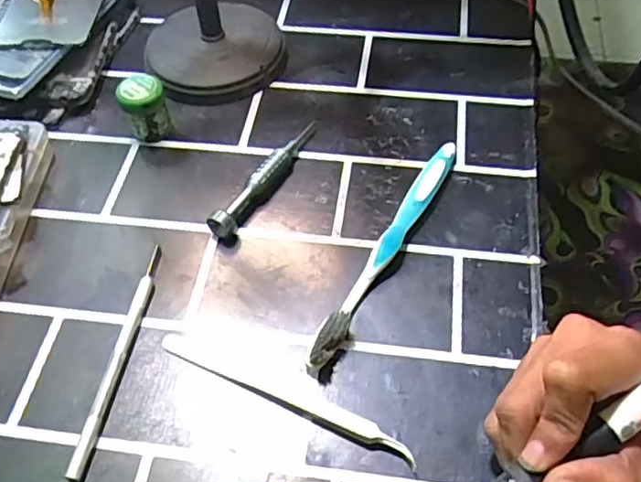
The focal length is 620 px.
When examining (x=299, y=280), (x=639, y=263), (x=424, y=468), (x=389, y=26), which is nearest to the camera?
(x=424, y=468)

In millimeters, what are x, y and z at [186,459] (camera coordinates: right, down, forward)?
(-67, 109, 308)

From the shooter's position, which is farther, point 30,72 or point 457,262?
point 30,72

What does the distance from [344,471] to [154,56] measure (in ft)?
1.093

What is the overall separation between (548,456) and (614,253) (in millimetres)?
1202

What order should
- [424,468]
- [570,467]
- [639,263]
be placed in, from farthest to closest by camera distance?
[639,263]
[424,468]
[570,467]

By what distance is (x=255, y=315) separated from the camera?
352 mm

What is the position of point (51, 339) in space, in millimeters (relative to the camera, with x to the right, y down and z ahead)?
(-152, 56, 352)

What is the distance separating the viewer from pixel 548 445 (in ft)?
0.810

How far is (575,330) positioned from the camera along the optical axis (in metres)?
0.277

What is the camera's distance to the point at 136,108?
41.8 cm

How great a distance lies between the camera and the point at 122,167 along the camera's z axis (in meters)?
0.431

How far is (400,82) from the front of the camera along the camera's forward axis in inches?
18.58

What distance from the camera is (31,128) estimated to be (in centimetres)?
42.2

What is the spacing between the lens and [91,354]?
34.6 cm

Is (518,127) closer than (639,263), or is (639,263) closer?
(518,127)

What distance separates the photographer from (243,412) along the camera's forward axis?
0.316 m

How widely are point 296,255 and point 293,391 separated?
0.090m

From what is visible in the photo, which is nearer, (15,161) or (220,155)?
(15,161)

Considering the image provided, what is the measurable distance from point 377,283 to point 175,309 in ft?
0.388

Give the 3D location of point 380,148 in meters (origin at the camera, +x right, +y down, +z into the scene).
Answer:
(0.042, -0.064, 0.432)

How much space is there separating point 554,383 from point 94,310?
0.830 ft

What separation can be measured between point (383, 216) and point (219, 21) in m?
0.207
